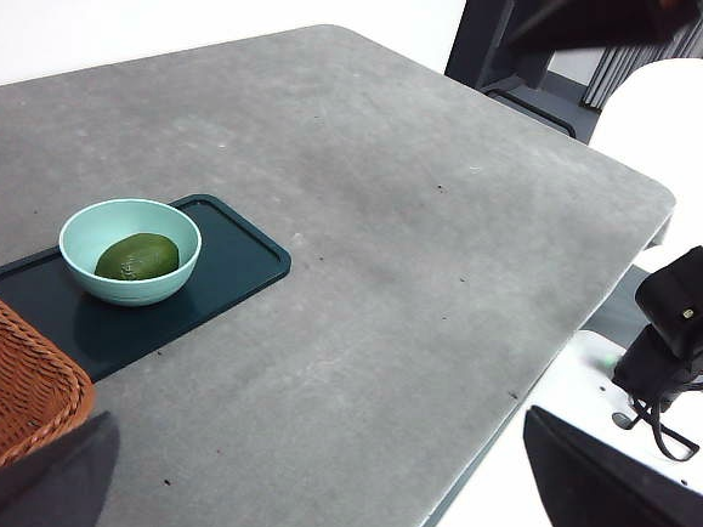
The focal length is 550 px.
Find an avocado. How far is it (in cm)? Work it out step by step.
Position in the image: (146, 255)
Endpoints: (101, 256), (177, 256)
Size in pixels = 177 - 101 = 76 px
Actual size: about 6.9 cm
Distance from the camera = focal length * actual size / size in pixels = 550 * 6.9 / 76 = 49.9 cm
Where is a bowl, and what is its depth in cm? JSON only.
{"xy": [105, 224], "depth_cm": 54.4}
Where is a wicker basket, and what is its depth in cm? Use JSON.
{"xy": [5, 391], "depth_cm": 42.4}
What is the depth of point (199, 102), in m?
0.854
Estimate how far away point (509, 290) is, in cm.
65.0
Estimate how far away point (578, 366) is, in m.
0.578
